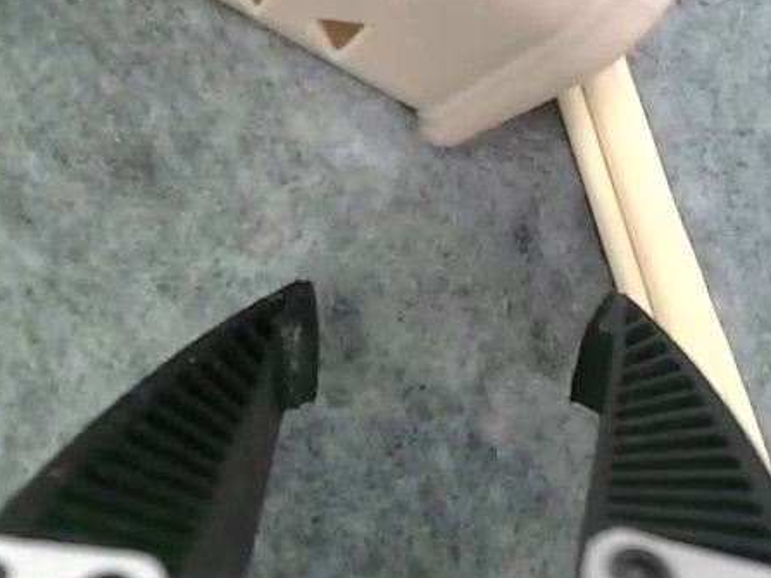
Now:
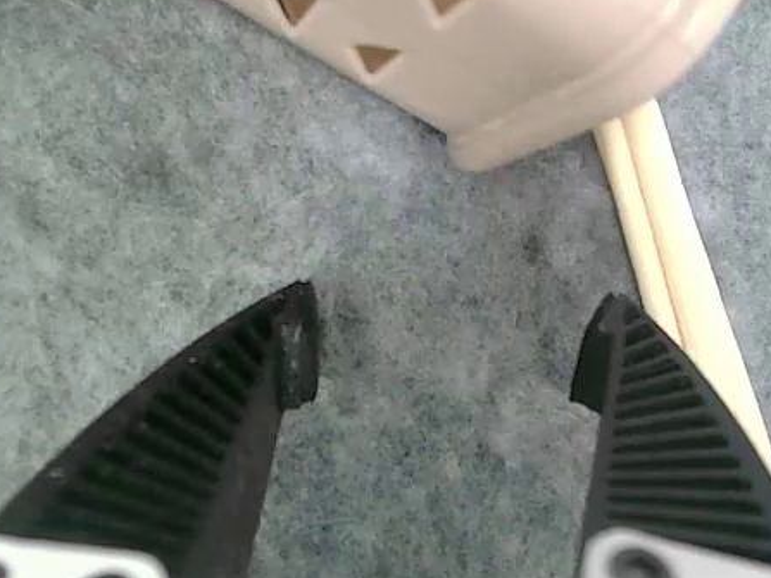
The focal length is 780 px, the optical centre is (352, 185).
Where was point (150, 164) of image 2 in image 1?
[136, 157]
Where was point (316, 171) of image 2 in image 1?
[303, 162]
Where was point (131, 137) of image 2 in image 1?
[116, 129]
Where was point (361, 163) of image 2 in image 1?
[348, 153]
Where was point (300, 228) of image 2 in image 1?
[288, 219]
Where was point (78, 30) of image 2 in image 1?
[61, 22]
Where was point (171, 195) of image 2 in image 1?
[157, 188]
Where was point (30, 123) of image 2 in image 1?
[13, 117]
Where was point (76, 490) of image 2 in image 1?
on the gripper
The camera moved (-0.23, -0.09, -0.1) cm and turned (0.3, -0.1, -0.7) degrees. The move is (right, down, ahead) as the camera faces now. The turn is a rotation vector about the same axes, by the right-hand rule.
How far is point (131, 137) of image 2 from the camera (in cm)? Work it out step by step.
Same point in image 1: (116, 129)
Lens distortion: small
Without the rotation = (116, 129) rotated by (-0.3, 0.1, 0.7) degrees = (118, 130)
Parallax in x = 118 - 131 = -13 px
Pixels from centre = 118 - 352 = -234 px
Depth = (focal length * move right - pixels from centre * move ahead) / parallax = (780 * (-0.23) - (-234) * (-0.1)) / (-13) = (-179.4 - 23.4) / (-13) = -202.8 / (-13) = 15.6 cm
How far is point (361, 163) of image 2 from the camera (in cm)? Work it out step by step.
Same point in image 1: (348, 153)
Lens distortion: small
Without the rotation = (348, 153) rotated by (-0.3, 0.1, 0.7) degrees = (350, 157)
Parallax in x = 350 - 361 = -11 px
Pixels from centre = 350 - 352 = -2 px
Depth = (focal length * move right - pixels from centre * move ahead) / parallax = (780 * (-0.23) - (-2) * (-0.1)) / (-11) = (-179.4 - 0.2) / (-11) = -179.6 / (-11) = 16.3 cm
